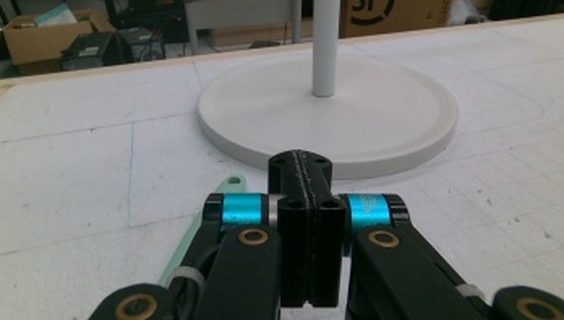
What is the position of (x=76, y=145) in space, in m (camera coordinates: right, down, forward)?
(-0.155, -0.011, 0.257)

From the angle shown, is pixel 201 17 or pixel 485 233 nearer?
pixel 485 233

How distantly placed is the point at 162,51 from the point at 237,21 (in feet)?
1.565

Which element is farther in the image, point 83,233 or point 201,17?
point 201,17

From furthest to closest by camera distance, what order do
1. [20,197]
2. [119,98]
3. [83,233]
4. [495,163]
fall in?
[119,98]
[495,163]
[20,197]
[83,233]

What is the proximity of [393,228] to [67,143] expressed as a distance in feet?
0.865

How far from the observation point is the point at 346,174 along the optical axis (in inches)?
8.62

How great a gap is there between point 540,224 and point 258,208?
0.176 metres

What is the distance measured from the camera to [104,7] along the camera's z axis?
2.629 meters

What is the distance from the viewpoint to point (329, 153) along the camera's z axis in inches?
8.93

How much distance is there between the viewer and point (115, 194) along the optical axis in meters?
0.209

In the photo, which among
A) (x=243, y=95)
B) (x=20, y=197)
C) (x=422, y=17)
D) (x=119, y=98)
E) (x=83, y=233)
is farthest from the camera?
(x=422, y=17)

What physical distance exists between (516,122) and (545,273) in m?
0.153

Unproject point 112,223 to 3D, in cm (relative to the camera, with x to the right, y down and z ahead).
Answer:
(-9.4, 3.5, 18.8)

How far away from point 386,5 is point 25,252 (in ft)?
6.180

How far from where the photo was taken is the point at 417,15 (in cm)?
180.6

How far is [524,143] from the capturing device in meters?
0.254

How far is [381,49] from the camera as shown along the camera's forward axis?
16.99 inches

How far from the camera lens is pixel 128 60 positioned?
159.1cm

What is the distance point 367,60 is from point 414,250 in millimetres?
323

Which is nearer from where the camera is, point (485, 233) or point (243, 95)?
point (485, 233)

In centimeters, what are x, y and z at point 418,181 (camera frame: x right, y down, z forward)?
(8.3, 1.3, 22.0)

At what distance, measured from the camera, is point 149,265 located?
165mm
